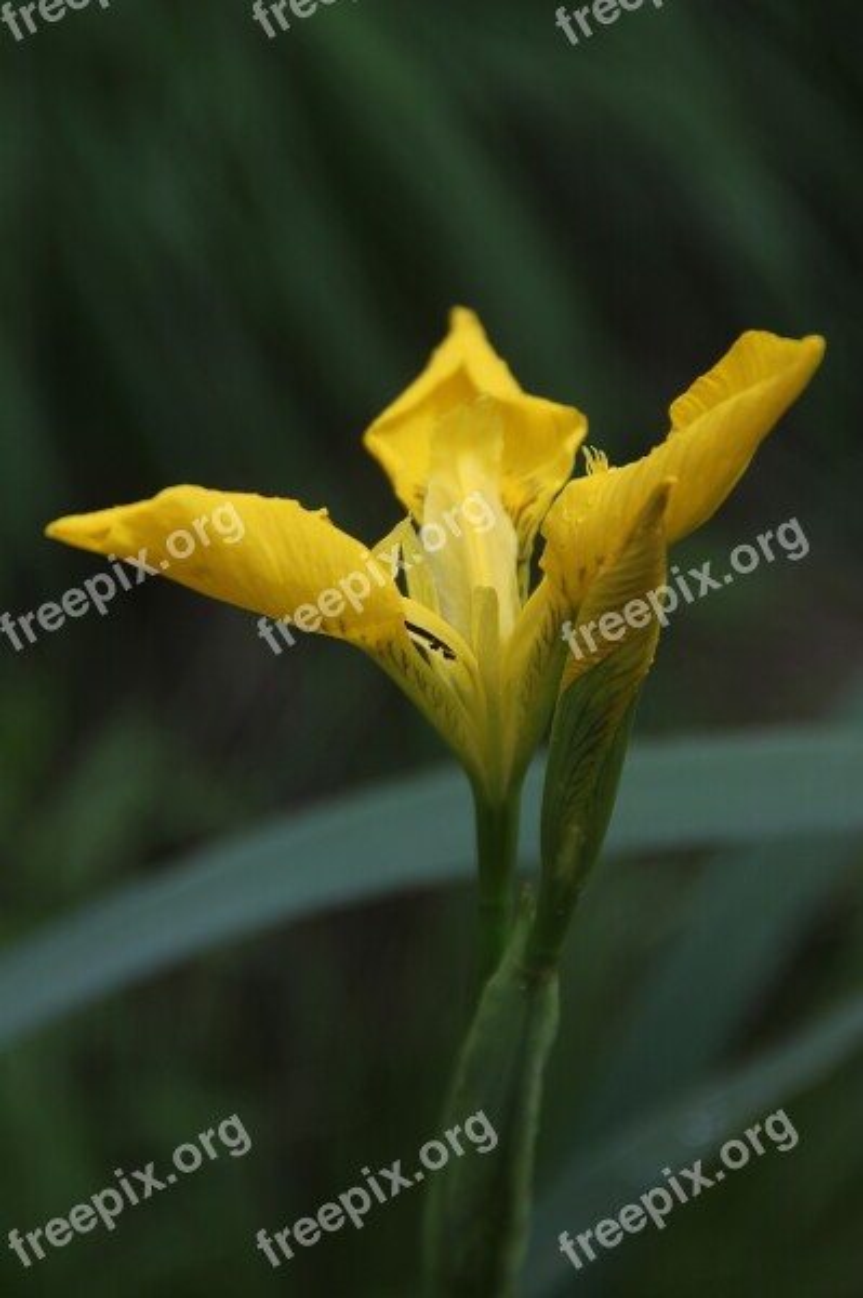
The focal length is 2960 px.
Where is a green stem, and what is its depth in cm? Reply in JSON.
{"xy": [496, 877], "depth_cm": 33.6}
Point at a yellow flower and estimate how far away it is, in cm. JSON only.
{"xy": [457, 550], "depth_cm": 36.1}
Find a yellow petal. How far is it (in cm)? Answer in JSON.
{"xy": [251, 557], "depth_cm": 31.6}
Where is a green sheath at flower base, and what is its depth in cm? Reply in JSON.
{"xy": [598, 719], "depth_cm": 32.0}
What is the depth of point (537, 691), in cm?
34.0
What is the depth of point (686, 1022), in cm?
43.8
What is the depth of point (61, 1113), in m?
0.51
